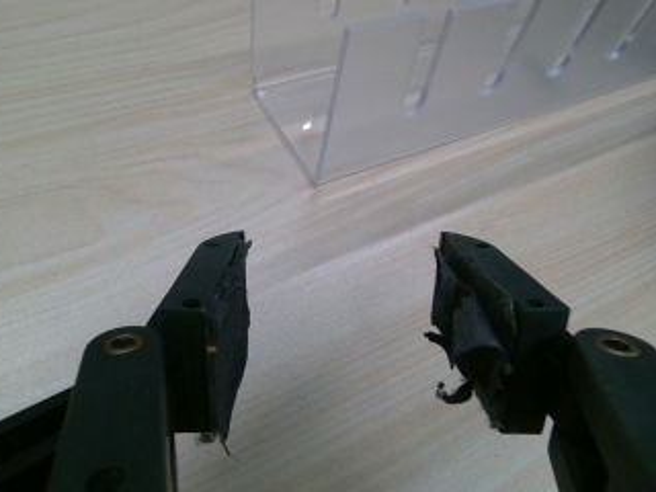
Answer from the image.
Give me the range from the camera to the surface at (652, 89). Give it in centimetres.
I'd say 25.7 cm.

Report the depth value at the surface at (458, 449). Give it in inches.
5.3 in, roughly.

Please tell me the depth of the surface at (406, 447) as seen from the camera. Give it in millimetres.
About 133 mm from the camera.

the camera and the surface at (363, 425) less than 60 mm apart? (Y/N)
N

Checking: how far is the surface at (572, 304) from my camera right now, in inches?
6.7 in, roughly.

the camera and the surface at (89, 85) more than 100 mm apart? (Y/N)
Y

